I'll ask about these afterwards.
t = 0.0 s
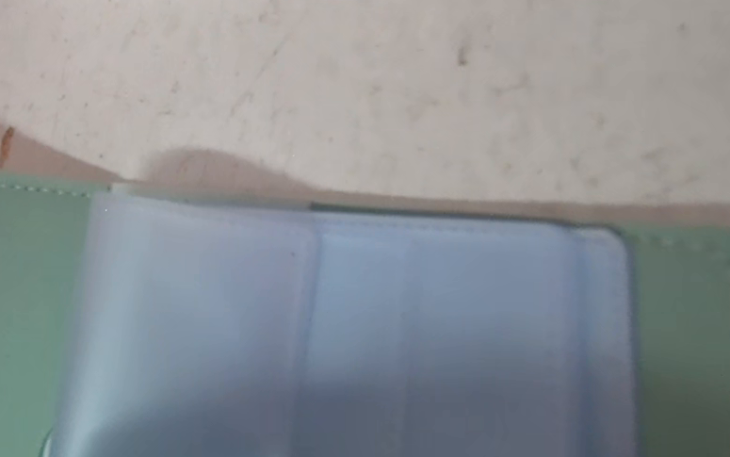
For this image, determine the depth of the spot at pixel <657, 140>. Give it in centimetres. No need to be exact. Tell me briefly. It's about 10 centimetres away.
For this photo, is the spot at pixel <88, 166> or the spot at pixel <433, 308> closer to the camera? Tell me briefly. That's the spot at pixel <433, 308>.
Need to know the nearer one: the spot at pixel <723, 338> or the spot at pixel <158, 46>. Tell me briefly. Should be the spot at pixel <723, 338>.
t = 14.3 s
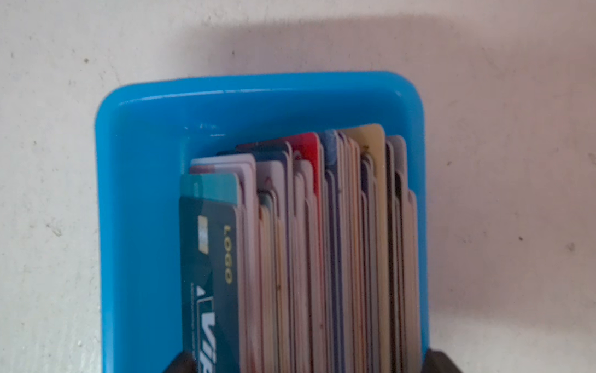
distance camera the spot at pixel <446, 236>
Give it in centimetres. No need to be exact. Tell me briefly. I'd estimate 14 centimetres.
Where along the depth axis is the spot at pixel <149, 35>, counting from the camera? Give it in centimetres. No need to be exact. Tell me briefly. Maybe 15 centimetres.
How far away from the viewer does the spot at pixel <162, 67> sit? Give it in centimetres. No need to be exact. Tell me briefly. It's 15 centimetres away.
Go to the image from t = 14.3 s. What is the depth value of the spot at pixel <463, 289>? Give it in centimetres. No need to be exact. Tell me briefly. The camera is 14 centimetres from the spot at pixel <463, 289>.
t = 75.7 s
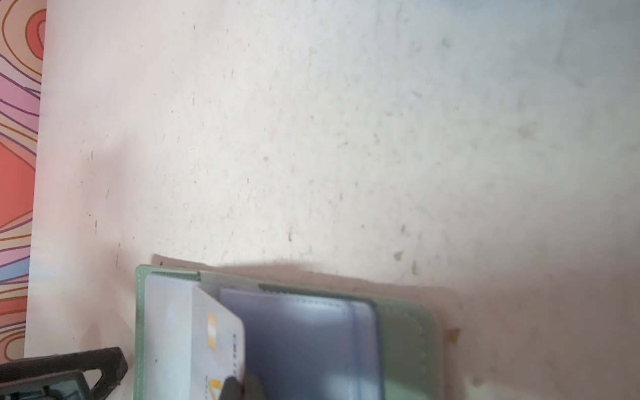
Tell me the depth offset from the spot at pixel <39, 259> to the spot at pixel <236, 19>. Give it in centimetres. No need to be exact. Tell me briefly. Approximately -24 centimetres.
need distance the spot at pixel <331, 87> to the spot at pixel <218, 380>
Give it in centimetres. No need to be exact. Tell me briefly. Around 10 centimetres.
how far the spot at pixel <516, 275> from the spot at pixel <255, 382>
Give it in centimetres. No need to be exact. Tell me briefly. Roughly 6 centimetres in a straight line.
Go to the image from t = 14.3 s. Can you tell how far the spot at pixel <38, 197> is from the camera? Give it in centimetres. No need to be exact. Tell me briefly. Roughly 16 centimetres from the viewpoint.
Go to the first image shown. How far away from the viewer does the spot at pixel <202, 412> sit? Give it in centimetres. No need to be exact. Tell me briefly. Its depth is about 10 centimetres.
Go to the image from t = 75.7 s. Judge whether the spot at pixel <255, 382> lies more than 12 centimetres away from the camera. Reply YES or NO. NO
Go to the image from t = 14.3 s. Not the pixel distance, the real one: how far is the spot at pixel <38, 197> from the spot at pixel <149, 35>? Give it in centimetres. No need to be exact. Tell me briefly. Around 8 centimetres.
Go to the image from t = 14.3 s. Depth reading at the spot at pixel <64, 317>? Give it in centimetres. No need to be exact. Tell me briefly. 16 centimetres, roughly.
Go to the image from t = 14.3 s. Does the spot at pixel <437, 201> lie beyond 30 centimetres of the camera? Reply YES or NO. NO
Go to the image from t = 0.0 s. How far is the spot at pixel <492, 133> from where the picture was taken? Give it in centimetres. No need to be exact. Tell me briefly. 11 centimetres.
